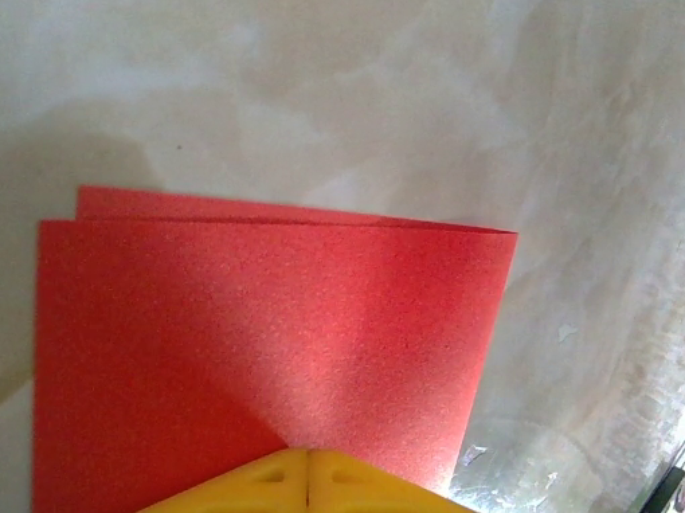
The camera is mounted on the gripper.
Operator: Which is at a greater distance from the camera, the point at (x=601, y=449) or the point at (x=318, y=488)? Return JSON.
Robot: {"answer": "point at (x=601, y=449)"}
Operator: How much farther into the scene does the point at (x=627, y=7) lie than the point at (x=152, y=212)? I need it in cm. Return JSON.
Robot: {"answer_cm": 8.0}
Operator: How much more distant than the point at (x=669, y=28) is the point at (x=635, y=457)? I need it in cm. Return JSON.
Robot: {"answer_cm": 15.1}
